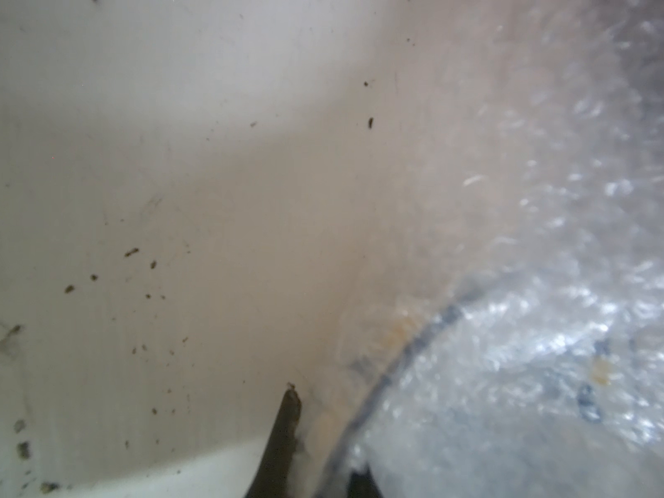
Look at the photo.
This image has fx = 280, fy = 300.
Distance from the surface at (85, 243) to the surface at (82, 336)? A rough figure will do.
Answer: 1 in
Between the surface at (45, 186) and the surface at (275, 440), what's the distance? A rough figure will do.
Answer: 3 in
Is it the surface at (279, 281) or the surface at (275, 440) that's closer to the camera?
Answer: the surface at (275, 440)
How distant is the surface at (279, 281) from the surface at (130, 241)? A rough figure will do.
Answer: 2 in
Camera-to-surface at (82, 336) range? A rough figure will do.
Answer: 3 in
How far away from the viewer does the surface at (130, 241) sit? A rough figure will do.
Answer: 3 in
